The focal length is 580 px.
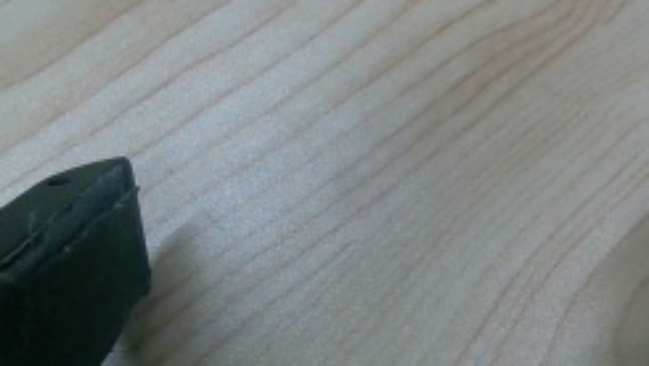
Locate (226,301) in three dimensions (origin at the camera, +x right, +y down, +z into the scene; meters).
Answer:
(-0.016, 0.020, 0.097)

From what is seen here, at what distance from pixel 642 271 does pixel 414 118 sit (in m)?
0.049

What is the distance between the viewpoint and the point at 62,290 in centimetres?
6.9

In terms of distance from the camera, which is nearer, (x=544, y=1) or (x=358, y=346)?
(x=358, y=346)

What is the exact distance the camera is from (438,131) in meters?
0.107

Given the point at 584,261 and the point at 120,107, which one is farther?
the point at 120,107

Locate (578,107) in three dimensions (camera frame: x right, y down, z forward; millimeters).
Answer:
(50, -15, 107)

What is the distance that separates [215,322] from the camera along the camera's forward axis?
0.096 m

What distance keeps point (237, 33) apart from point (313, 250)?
0.050 meters

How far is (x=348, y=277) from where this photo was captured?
9.7 cm

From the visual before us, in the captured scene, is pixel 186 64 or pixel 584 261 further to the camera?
pixel 186 64

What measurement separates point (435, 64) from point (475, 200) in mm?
30

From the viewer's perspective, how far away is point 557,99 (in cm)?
10.8

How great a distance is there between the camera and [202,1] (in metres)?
0.125

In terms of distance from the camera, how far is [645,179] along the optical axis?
10.0cm

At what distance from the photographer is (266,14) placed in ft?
0.400

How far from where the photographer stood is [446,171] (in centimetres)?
10.4

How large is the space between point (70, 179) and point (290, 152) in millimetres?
39

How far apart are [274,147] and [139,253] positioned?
0.106 feet

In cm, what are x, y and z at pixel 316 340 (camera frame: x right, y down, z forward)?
(-0.1, 2.6, 9.3)
